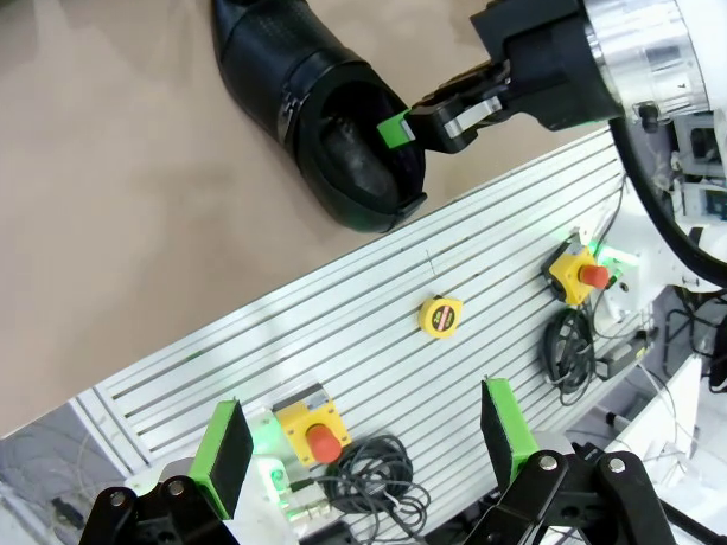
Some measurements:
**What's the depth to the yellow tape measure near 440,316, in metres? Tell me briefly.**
0.607 m, roughly.

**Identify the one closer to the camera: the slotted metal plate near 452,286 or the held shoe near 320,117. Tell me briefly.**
The held shoe, it seems.

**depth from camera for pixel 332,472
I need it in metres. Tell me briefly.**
0.590 m.

